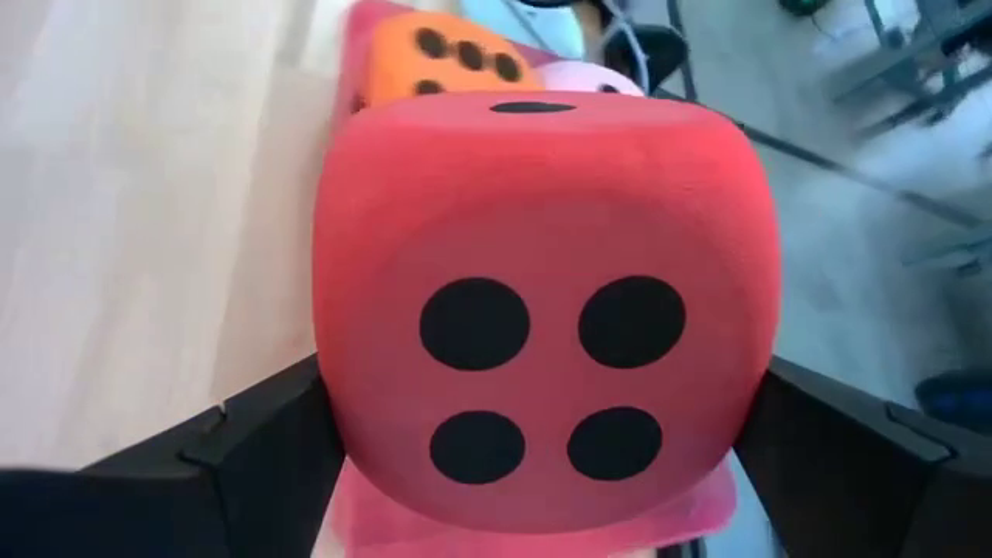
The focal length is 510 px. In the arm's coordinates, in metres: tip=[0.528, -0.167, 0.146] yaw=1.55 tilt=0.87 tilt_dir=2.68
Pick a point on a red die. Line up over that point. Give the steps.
Red die: pixel (546, 241)
Spot straight below the gripper: (540, 364)
Gap right in the image ≈ -0.021 m
Gap up in the image ≈ 0.007 m
Image right, in the arm's axes = (cos(yaw), sin(yaw)) = (cos(1.55), sin(1.55)) = (0.021, 1.000)
Image up, in the arm's axes = (-sin(yaw), cos(yaw)) = (-1.000, 0.021)
Move = gap right * image right + gap up * image up = -0.021 * (0.021, 1.000) + 0.007 * (-1.000, 0.021) = (-0.007, -0.021) m
Goal = tip + move = (0.528, -0.167) + (-0.007, -0.021) = (0.521, -0.188) m
Distance to move = sqrt((-0.007)^2 + (-0.021)^2) = 0.022 m
Lined up before the move (within 0.02 m)? 0.022 >= 0.02, so no
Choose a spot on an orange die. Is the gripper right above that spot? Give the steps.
Orange die: pixel (436, 55)
Spot straight below the gripper: (540, 364)
Gap right in the image ≈ -0.006 m
Gap up in the image ≈ 0.149 m
Image right, in the arm's axes = (cos(yaw), sin(yaw)) = (cos(1.55), sin(1.55)) = (0.021, 1.000)
Image up, in the arm's axes = (-sin(yaw), cos(yaw)) = (-1.000, 0.021)
Move = gap right * image right + gap up * image up = -0.006 * (0.021, 1.000) + 0.149 * (-1.000, 0.021) = (-0.149, -0.003) m
Goal = tip + move = (0.528, -0.167) + (-0.149, -0.003) = (0.379, -0.170) m
Distance to move = sqrt((-0.149)^2 + (-0.003)^2) = 0.149 m
Lined up (within 0.02 m)? 0.149 >= 0.02, so no
